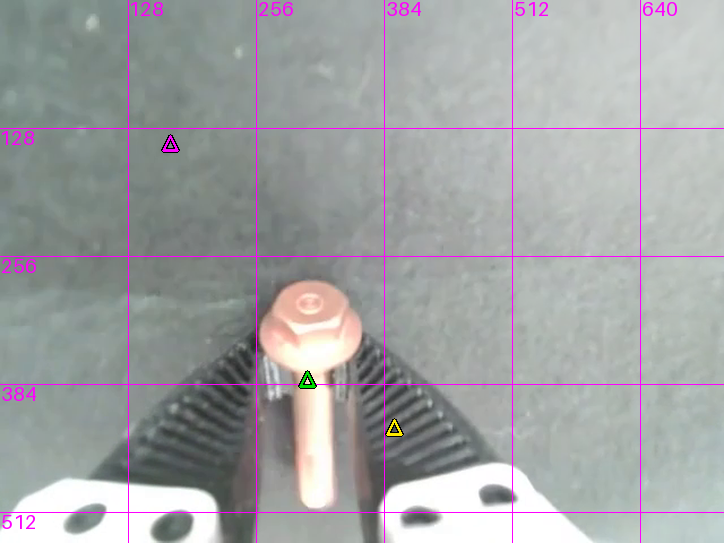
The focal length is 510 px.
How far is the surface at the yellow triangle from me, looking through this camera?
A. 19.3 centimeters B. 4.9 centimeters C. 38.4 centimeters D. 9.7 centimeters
D
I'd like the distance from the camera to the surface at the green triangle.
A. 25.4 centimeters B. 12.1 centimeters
B
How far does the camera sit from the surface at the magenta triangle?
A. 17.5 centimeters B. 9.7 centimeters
B
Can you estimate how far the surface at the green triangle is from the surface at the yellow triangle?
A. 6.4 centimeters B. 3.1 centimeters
B
